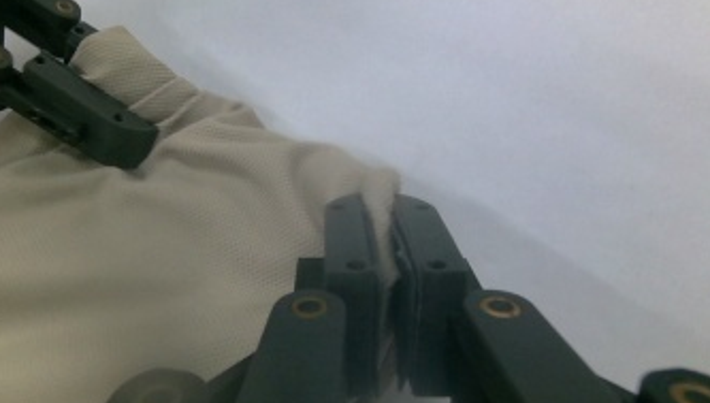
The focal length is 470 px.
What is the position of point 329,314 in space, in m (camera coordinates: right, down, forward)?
(-0.004, 0.016, 0.067)

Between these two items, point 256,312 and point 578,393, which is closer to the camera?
point 578,393

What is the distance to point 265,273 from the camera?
11.5 centimetres

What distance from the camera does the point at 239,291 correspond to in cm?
11.5

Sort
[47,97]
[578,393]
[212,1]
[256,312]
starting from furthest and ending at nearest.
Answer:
[212,1], [47,97], [256,312], [578,393]

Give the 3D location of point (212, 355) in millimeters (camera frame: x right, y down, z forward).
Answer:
(-33, 36, 106)

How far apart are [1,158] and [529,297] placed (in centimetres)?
18.0

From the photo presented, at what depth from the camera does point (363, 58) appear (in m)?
0.167

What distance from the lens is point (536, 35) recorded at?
0.158 metres

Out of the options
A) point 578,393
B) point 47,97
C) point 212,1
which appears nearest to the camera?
point 578,393

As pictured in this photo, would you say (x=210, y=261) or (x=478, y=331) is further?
(x=210, y=261)

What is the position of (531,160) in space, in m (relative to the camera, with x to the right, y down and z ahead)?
(0.051, -0.012, 0.135)

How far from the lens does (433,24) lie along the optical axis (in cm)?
17.0

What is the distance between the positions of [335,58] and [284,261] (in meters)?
0.087

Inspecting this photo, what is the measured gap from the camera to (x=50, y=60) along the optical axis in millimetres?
136

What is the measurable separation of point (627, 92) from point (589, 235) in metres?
0.050

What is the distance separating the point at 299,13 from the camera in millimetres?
186

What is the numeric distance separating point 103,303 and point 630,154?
15.1 centimetres

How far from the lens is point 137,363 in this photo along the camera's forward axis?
111mm

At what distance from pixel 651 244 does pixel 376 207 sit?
0.235ft

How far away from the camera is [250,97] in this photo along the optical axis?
0.554 feet

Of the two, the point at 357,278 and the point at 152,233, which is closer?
the point at 357,278

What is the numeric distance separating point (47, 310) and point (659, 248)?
0.532ft
